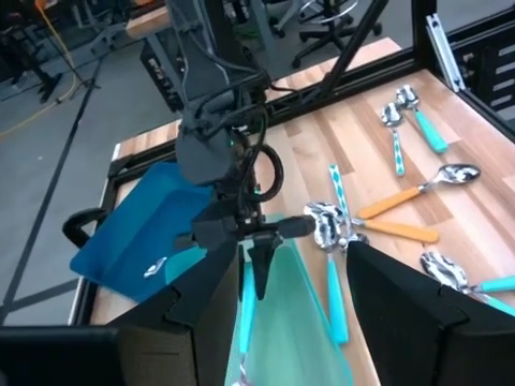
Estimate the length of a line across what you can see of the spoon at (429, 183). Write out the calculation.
Physical span ≈ 16.1 cm
Edges: (372, 204), (476, 166)
Apparent span = sqrt((476 - 372)^2 + (204 - 166)^2) = 111 px
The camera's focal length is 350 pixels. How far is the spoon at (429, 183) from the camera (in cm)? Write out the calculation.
Distance = focal length * physical span / apparent span = 350 * 16.1 / 111 = 50.8 cm
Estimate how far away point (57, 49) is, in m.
4.391
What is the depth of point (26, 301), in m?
1.874
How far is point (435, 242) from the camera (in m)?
0.461
